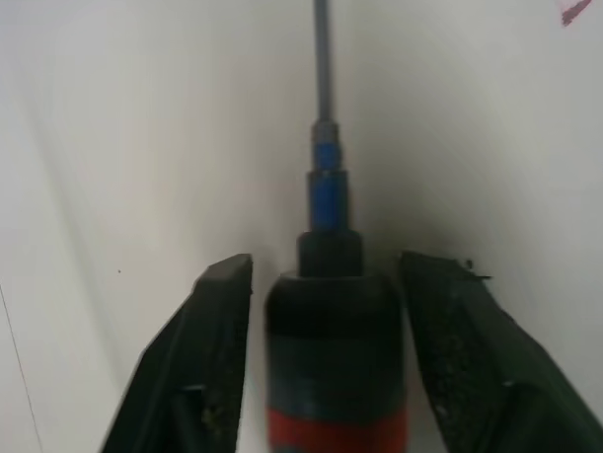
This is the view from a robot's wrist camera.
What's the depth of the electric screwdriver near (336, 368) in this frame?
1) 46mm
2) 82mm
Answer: 2
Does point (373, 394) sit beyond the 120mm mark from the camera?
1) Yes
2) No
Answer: 2
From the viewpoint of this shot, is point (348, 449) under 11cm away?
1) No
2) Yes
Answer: 2
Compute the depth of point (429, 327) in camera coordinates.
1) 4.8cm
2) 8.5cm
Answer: 2
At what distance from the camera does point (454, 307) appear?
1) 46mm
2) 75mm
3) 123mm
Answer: 2
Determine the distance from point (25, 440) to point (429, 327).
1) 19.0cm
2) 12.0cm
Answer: 1
